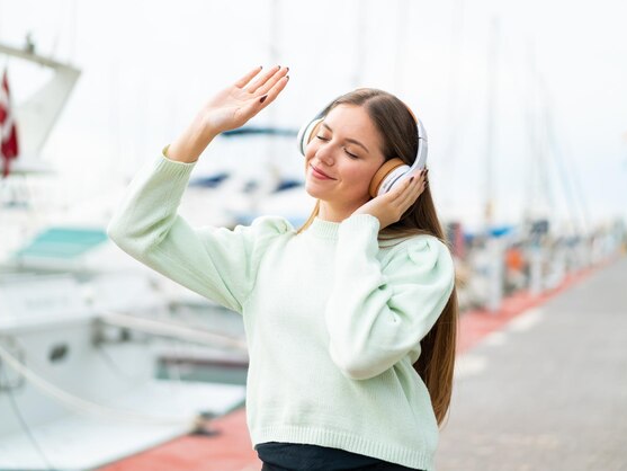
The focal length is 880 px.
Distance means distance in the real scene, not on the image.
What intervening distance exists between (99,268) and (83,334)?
5.84 feet

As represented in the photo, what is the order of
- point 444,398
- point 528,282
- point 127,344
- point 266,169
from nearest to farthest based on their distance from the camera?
1. point 444,398
2. point 127,344
3. point 266,169
4. point 528,282

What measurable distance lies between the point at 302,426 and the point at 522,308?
18.9m

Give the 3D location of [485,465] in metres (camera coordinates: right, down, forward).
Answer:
(1.17, 1.57, 6.01)

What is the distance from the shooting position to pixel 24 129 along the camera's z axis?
7327 mm

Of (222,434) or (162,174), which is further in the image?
(222,434)

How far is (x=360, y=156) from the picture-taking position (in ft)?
5.74

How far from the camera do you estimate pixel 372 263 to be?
5.38 ft

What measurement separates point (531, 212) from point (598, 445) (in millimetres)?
28782

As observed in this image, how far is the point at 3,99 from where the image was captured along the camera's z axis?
672 centimetres

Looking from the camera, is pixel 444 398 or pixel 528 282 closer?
pixel 444 398

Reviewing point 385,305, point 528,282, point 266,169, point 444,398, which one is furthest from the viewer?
point 528,282

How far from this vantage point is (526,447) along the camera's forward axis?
255 inches

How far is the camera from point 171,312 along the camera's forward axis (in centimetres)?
1041

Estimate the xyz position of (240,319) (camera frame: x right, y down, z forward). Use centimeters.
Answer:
(-118, 135, 1420)

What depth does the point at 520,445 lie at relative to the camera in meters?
6.55

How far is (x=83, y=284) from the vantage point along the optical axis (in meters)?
9.13

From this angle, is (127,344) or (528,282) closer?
(127,344)

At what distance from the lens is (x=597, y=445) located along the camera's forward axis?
6519 millimetres

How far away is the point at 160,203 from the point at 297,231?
0.31 m

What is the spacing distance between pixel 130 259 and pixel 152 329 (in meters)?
5.17

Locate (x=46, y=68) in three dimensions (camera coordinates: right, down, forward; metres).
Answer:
(-2.18, -1.37, 7.18)

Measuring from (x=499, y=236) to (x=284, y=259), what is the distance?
27.7 metres
